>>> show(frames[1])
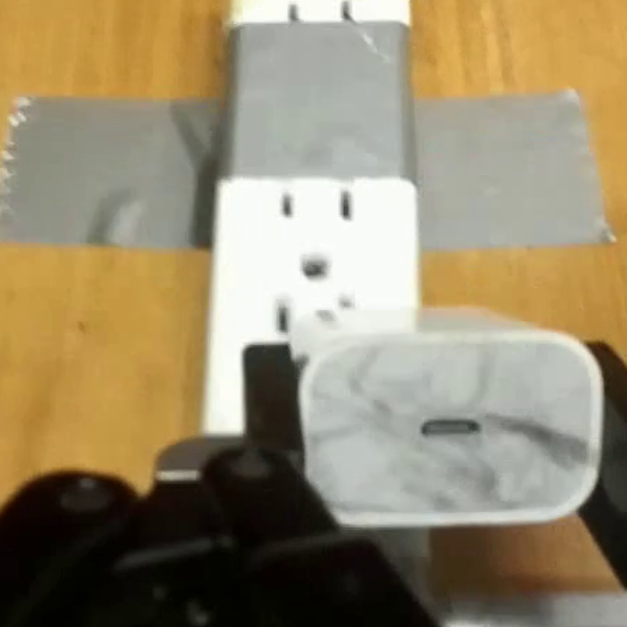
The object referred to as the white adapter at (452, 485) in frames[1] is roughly 4 cm long.
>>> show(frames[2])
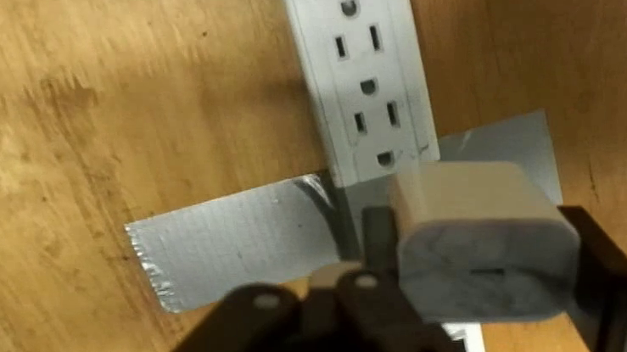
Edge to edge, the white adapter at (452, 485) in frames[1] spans 3 cm.
